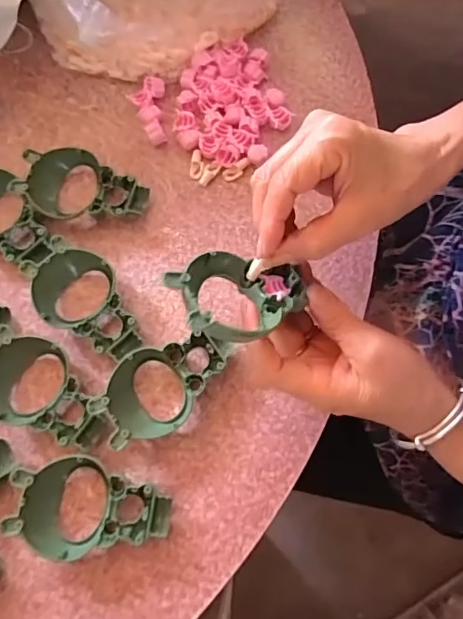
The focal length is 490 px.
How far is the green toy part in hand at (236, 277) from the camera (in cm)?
29.3
